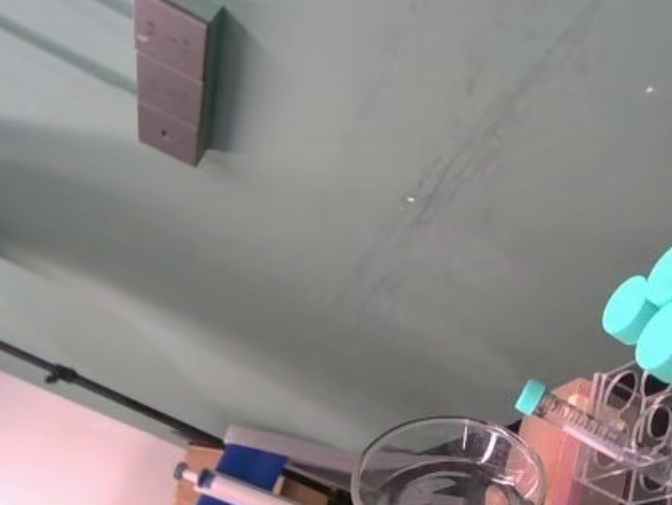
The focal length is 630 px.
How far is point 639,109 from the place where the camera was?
62.0cm

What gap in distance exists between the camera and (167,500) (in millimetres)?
2336

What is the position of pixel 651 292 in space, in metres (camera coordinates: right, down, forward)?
(0.149, 0.019, 0.284)

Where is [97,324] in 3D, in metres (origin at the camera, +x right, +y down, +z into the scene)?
(-0.638, 0.197, 1.755)

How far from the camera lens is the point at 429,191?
840 mm

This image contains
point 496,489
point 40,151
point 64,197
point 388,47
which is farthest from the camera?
point 64,197

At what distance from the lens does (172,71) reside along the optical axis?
793 mm

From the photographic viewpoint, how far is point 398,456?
0.15m

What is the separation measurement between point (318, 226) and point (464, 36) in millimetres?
431

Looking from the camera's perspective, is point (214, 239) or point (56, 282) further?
point (56, 282)

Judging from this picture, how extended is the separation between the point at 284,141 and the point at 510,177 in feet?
1.01

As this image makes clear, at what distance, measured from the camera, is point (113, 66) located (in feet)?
2.93

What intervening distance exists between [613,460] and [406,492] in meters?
0.26

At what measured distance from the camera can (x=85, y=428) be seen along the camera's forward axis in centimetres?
236.7

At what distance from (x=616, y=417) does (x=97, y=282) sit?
136.8 cm

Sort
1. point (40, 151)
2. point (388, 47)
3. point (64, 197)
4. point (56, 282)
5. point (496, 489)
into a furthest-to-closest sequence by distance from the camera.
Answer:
point (56, 282)
point (64, 197)
point (40, 151)
point (388, 47)
point (496, 489)

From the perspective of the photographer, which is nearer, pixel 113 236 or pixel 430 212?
pixel 430 212

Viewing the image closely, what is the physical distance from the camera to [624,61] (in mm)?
590

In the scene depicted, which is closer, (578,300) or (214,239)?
(578,300)

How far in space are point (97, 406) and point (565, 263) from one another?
1.96m

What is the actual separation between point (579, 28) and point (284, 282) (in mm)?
734

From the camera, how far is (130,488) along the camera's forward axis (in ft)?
7.65

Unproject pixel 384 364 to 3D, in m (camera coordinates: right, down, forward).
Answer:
(0.102, 0.237, 1.314)
